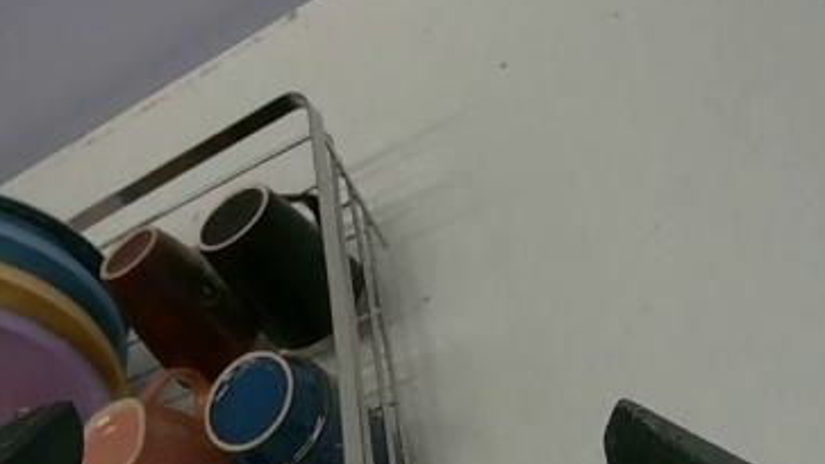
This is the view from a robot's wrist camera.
If horizontal pixel positions are counted from the image's right edge, is the black cup at 260,244's value smaller or larger than the gripper's? larger
To spot the black cup at 260,244 near the beginning of an edge-to-edge sweep of the photo, should the sweep begin at the left or right edge? left
